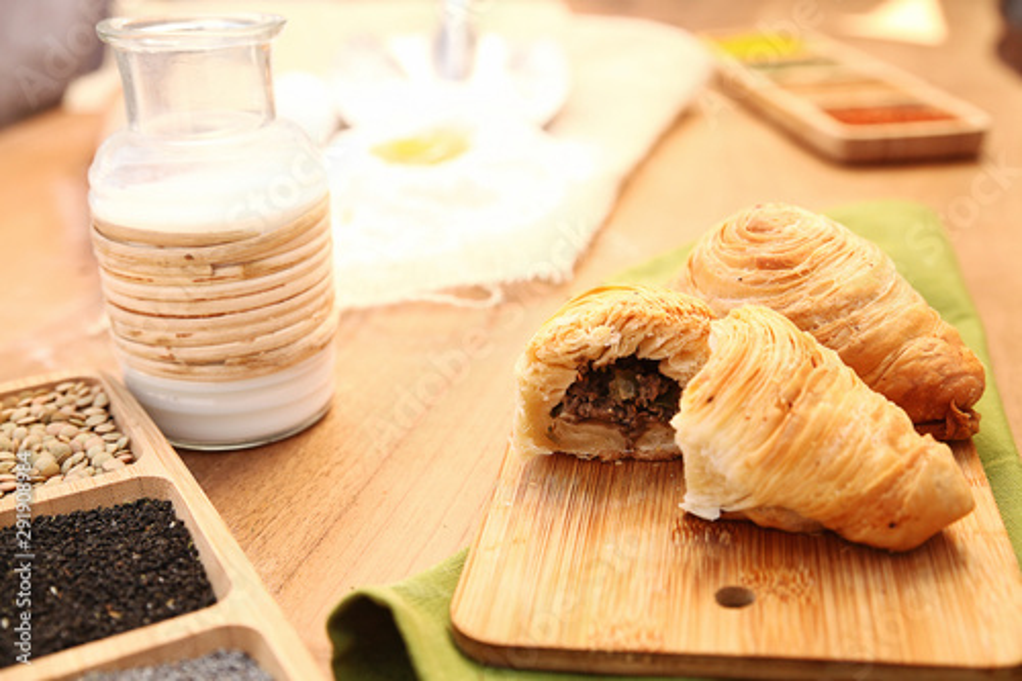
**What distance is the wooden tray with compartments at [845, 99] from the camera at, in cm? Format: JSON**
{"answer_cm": 91.5}

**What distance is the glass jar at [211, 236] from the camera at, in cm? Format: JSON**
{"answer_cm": 51.5}

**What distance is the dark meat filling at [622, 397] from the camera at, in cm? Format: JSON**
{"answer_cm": 51.5}

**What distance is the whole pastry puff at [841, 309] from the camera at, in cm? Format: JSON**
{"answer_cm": 52.6}

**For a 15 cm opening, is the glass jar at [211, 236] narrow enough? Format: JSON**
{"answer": true}

